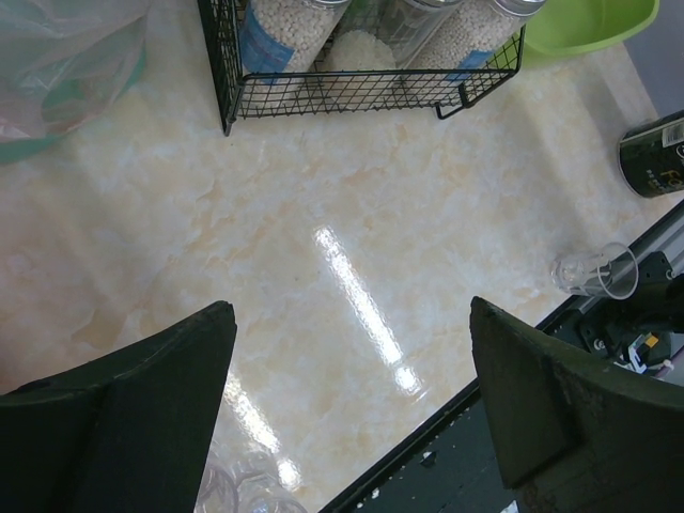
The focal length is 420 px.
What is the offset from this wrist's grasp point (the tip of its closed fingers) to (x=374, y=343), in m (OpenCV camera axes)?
(0.026, 0.068, 0.274)

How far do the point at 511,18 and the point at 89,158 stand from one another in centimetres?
35.7

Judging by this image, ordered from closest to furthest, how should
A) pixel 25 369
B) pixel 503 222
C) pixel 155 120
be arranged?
pixel 25 369
pixel 155 120
pixel 503 222

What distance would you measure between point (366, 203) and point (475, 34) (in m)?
0.181

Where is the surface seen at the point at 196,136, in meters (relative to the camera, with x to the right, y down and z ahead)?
(-0.139, -0.111, 0.383)

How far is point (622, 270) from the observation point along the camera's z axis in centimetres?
47.1

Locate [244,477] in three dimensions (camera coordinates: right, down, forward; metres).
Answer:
(-0.090, 0.193, 0.363)

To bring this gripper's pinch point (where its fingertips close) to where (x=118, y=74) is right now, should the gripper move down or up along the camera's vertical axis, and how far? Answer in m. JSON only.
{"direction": "up", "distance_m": 0.140}

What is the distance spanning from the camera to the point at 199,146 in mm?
383

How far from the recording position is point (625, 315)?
20.73 inches

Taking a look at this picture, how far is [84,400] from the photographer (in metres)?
0.067

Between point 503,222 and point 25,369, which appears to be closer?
point 25,369

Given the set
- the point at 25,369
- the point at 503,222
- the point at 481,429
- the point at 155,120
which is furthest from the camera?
the point at 503,222

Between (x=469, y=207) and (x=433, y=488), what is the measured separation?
30.5 centimetres

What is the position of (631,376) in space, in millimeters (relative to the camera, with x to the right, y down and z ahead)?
(56, 23, 81)

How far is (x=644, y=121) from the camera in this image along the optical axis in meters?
0.615

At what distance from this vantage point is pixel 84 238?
34.2cm

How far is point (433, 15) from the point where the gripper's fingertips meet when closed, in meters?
0.224

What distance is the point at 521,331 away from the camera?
0.109 meters

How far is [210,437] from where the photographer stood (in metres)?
0.125

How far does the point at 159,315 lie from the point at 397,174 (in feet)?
0.900

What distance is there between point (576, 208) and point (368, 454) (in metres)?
0.405

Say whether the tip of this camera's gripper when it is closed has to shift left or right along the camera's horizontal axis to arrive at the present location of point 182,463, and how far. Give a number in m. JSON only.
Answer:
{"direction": "left", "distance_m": 0.042}

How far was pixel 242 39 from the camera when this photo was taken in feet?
0.992

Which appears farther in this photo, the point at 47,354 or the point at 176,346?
the point at 47,354

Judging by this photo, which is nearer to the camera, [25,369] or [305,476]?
[25,369]

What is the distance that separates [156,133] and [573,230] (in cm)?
50.0
